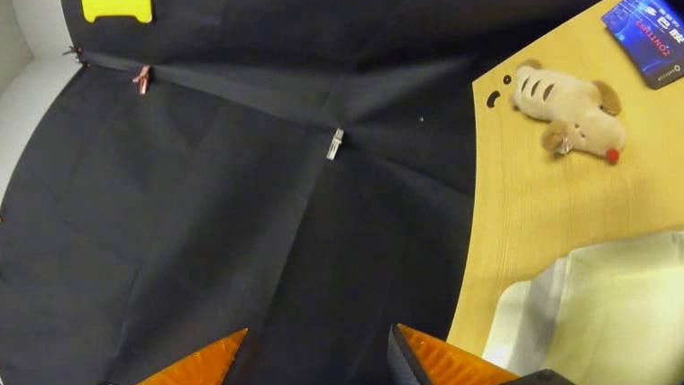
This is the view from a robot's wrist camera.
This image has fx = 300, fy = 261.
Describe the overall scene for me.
A light wood surface on the right holds a beige plush animal, a blue packet and part of a pale tray or container. Black fabric covers most of the rest of the view, with a couple of small clips on it and a yellow object at the top edge. Two orange gripper fingers show at the bottom.
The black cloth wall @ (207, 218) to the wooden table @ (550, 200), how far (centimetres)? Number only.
80.4
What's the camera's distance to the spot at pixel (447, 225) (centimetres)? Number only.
94.1
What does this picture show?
A gripper's view of a wood surface with a plush animal, a blue packet and a pale container, next to a large area of black fabric.
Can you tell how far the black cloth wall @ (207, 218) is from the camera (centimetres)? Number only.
76.8
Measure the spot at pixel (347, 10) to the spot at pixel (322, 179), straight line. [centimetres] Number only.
56.9
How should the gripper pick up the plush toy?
Gently, around its soft body
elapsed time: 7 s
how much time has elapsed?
7 s
